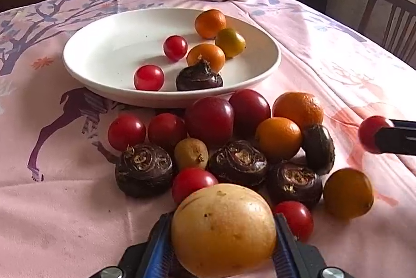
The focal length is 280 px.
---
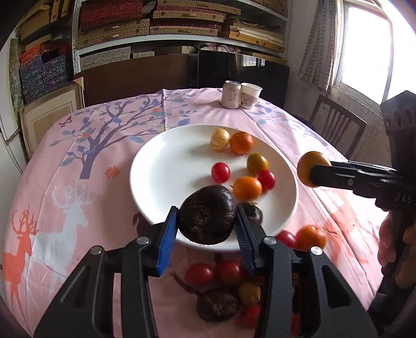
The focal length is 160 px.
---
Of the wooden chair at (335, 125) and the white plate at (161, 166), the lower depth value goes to the white plate.
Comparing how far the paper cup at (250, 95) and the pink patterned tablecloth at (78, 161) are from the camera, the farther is the paper cup.
